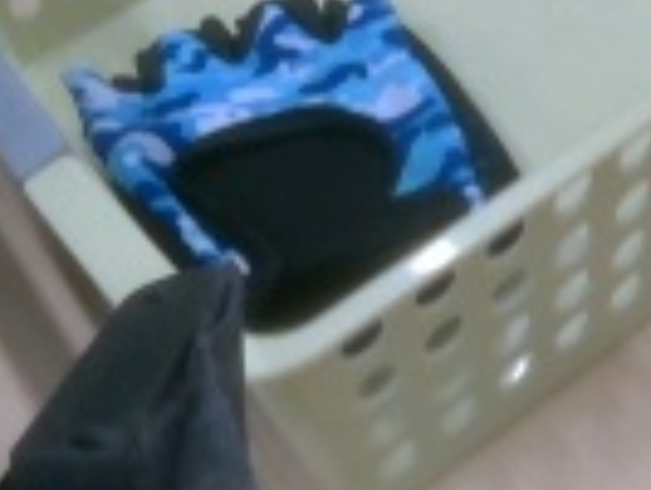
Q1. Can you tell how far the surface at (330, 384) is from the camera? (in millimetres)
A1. 174 millimetres.

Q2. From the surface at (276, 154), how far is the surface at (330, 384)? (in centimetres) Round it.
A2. 10 centimetres.

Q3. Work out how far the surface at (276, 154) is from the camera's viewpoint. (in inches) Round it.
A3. 10 inches.

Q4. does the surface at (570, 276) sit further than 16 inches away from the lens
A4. Nope.

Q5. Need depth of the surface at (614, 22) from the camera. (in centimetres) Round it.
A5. 30 centimetres.

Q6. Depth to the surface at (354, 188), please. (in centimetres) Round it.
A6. 25 centimetres.

